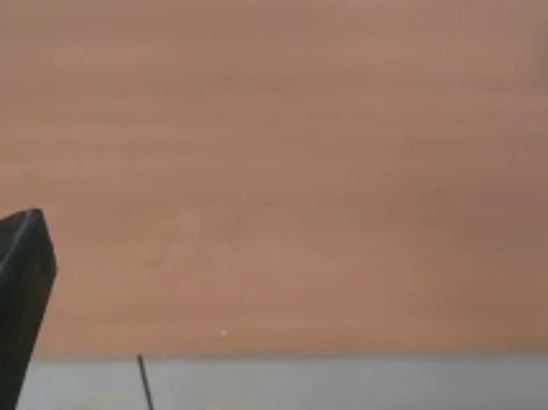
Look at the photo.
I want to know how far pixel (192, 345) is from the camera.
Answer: 436 mm
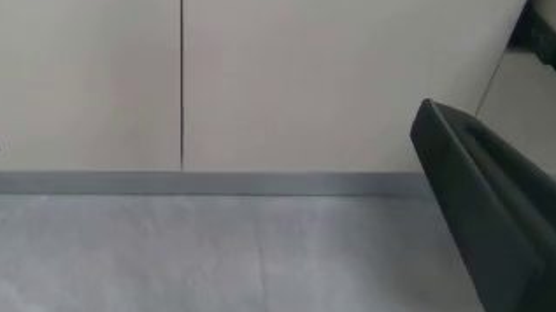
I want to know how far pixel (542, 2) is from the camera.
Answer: 738 mm
